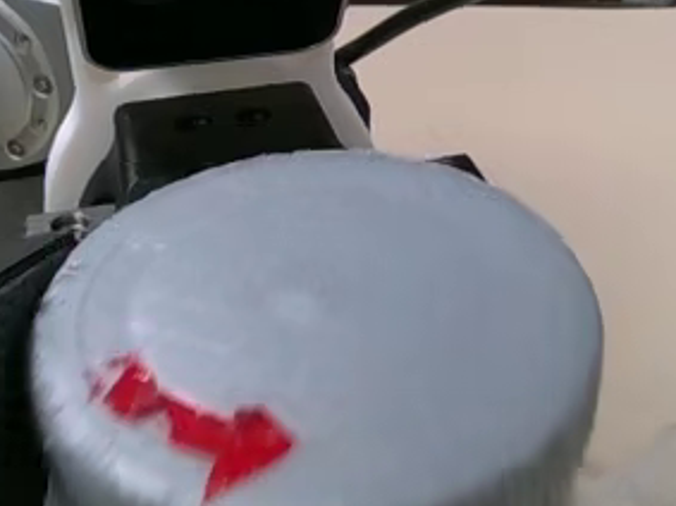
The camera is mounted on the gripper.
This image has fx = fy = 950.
Input: Find the depth of the lid located at (x=316, y=342). Measure in inches. Round it.
Output: Around 3 inches.
Input: How far from the camera would you say pixel (x=218, y=285) is (inches)? Round it.
Output: Around 3 inches.
Input: Pixel (x=17, y=437) from the lid located at (x=316, y=342), distance (inches)? Round it.
Output: Around 1 inch.
Input: Estimate depth: pixel (x=538, y=488). Measure in inches. Round it.
Output: Around 3 inches.
Input: Give me the range from the camera to pixel (x=314, y=187). Measure in inches. Round it.
Output: Around 3 inches.
